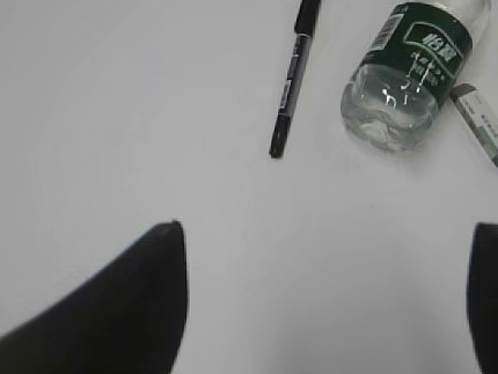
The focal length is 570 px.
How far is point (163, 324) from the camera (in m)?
0.10
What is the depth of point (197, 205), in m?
0.35
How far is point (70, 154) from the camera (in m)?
0.37
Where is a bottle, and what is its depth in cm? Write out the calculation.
Pixel: (396, 92)
Opposite edges: (391, 14), (466, 59)
Apparent size = sqrt((466 - 391)**2 + (59 - 14)**2) = 87 px
Physical size ~ 5.4 cm
Distance from the camera = focal length * physical size / apparent size = 570 * 5.4 / 87 = 35.4 cm
